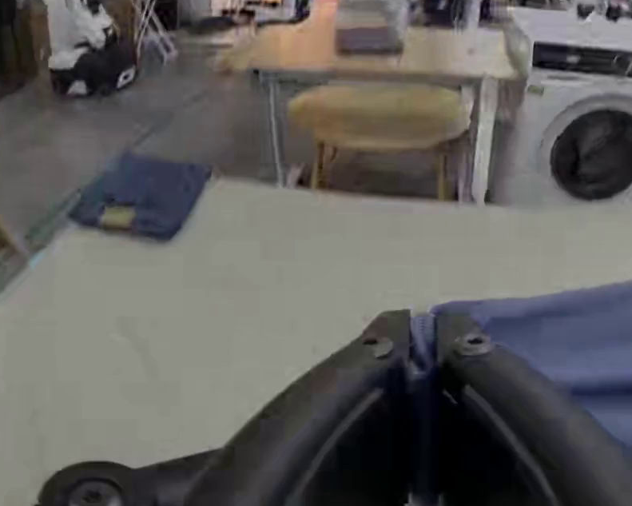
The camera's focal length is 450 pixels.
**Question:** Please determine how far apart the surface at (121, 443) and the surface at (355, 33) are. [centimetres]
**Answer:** Approximately 144.1 cm

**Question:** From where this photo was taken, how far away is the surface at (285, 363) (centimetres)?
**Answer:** Approximately 66.6 cm

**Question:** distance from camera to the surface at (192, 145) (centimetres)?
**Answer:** Approximately 262.9 cm

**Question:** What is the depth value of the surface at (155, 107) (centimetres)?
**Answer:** Approximately 312.2 cm

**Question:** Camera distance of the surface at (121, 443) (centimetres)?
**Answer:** Approximately 55.8 cm

